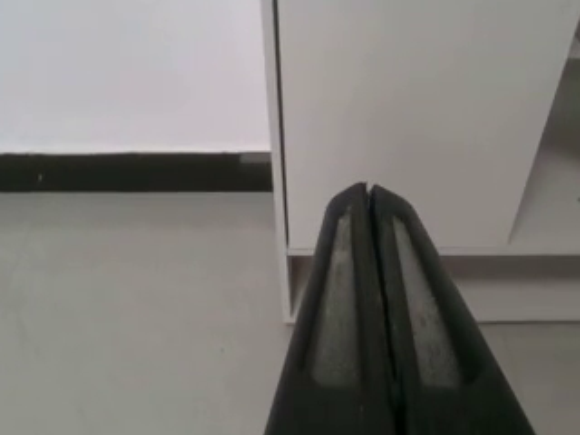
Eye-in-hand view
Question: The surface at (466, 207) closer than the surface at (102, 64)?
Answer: Yes

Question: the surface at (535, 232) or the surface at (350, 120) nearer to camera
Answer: The surface at (350, 120)

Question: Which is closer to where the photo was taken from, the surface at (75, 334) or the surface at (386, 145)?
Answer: The surface at (386, 145)

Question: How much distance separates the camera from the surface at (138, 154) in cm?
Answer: 84.0 cm

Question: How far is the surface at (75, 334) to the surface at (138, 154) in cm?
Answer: 26.3 cm

